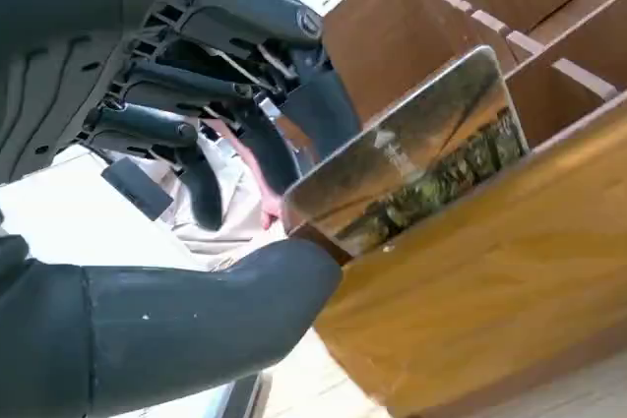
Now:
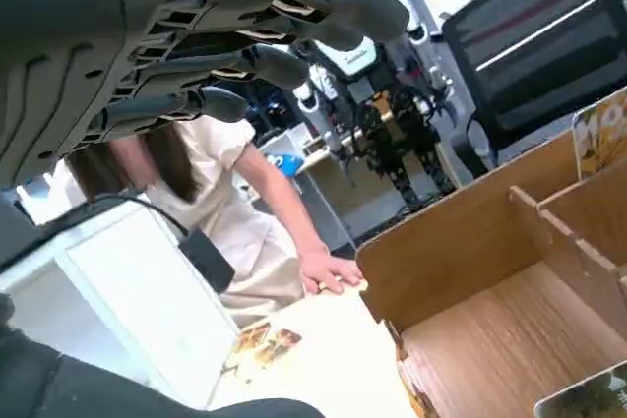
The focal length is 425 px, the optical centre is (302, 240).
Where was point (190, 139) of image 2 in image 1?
hidden
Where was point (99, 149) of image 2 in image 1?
hidden
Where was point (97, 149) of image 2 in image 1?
hidden
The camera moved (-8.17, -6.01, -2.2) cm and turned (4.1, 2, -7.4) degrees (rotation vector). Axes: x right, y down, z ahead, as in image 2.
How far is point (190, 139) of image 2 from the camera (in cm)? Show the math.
In image 1: hidden, so can't triangulate
Depth ~ 78.7 cm
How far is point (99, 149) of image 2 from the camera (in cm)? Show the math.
In image 1: hidden, so can't triangulate
Depth ~ 77.8 cm
